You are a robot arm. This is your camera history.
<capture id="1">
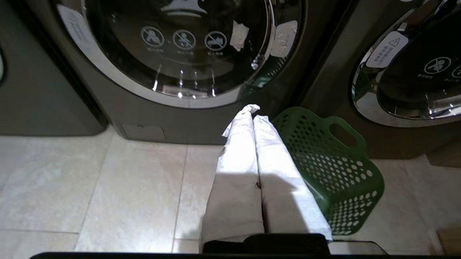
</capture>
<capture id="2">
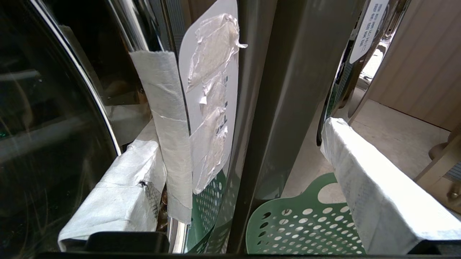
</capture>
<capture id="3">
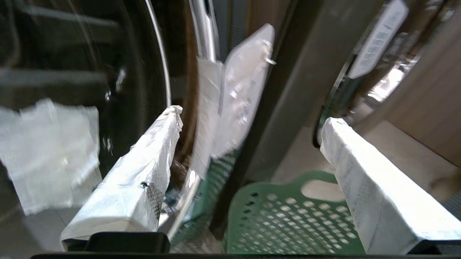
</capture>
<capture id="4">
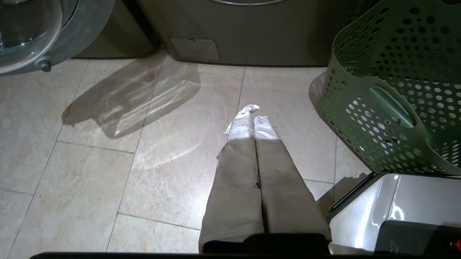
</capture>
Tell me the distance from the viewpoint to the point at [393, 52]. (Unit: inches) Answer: 25.5
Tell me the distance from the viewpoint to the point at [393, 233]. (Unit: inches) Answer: 16.8
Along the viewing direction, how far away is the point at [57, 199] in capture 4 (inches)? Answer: 31.5
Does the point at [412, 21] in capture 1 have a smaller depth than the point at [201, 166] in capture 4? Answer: Yes
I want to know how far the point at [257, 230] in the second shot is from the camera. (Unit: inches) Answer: 14.4
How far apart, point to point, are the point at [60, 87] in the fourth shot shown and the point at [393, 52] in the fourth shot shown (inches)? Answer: 46.7
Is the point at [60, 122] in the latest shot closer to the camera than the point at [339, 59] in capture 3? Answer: No
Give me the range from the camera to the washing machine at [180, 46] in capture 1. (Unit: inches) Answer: 23.3
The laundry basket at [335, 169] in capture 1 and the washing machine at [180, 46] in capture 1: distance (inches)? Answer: 26.2
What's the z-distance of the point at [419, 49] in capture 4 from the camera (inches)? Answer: 23.2
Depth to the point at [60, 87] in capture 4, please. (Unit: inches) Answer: 37.4
